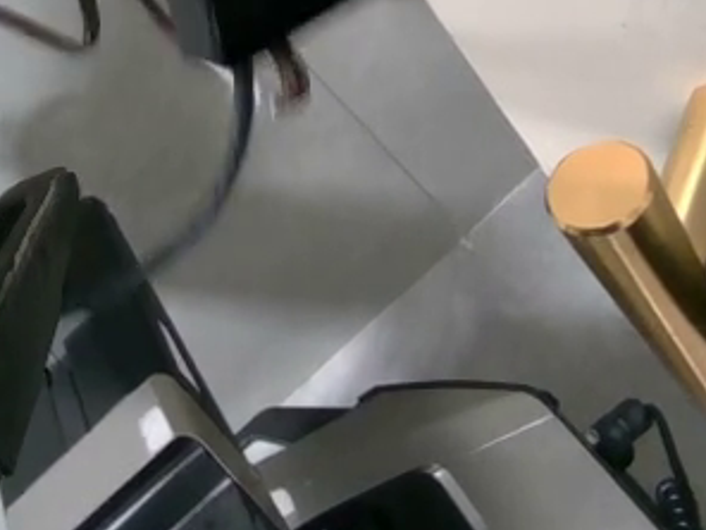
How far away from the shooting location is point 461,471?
66.5cm

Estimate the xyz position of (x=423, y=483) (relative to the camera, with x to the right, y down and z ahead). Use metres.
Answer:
(0.058, 0.179, 0.655)

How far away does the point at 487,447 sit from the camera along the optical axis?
0.655 meters

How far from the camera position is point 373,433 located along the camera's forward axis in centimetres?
70.1

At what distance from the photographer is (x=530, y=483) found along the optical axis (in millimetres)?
635

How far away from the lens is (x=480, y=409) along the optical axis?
2.163 feet

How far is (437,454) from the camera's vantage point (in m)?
0.666

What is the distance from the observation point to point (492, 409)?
65.6 centimetres

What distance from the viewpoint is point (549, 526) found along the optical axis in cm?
62.0

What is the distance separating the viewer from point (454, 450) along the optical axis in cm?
66.0
